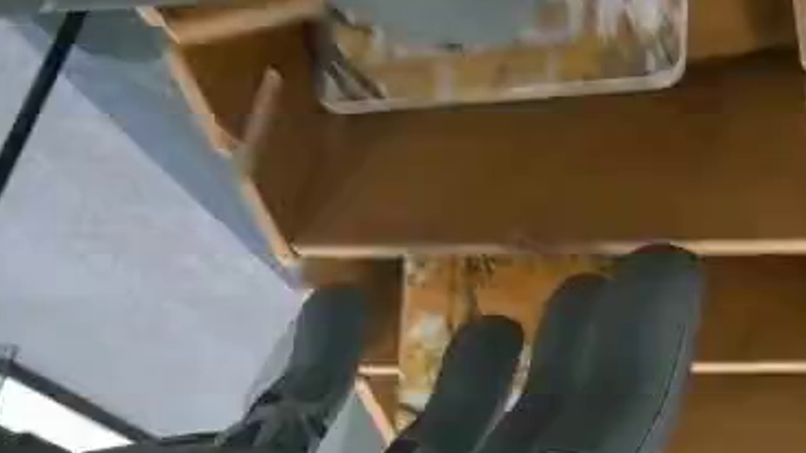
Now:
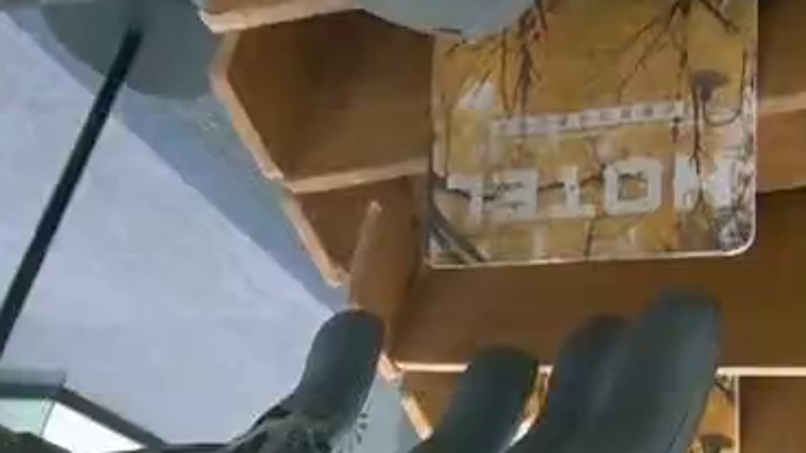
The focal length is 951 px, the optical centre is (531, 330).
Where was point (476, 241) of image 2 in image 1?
[375, 77]
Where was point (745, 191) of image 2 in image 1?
[674, 15]
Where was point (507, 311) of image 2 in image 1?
[422, 190]
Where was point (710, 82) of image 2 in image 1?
out of view
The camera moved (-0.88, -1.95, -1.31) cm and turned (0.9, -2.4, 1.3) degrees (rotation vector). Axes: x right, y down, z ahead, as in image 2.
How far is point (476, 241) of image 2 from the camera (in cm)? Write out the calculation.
Match in image 1: (375, 77)
Lens distortion: small
Corrected for the turn = (375, 77) rotated by (-0.9, 2.4, -1.3) degrees = (411, 98)
Shift in y = 98 − 241 = -143 px
Pixels from centre = 98 − 330 = -232 px
Depth = (focal length × move down − pixels from centre × move ahead) ÷ shift = (951 × (-1.95) − (-232) × (-1.31)) ÷ (-143) = (-1854.45 − 303.92) ÷ (-143) = -2158.37 ÷ (-143) = 15.1 cm
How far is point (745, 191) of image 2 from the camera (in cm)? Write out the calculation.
Match in image 1: (674, 15)
Lens distortion: small
Corrected for the turn = (674, 15) rotated by (-0.9, 2.4, -1.3) degrees = (707, 26)
Shift in y = 26 − 191 = -165 px
Pixels from centre = 26 − 330 = -304 px
Depth = (focal length × move down − pixels from centre × move ahead) ÷ shift = (951 × (-1.95) − (-304) × (-1.31)) ÷ (-165) = (-1854.45 − 398.24) ÷ (-165) = -2252.69 ÷ (-165) = 13.7 cm
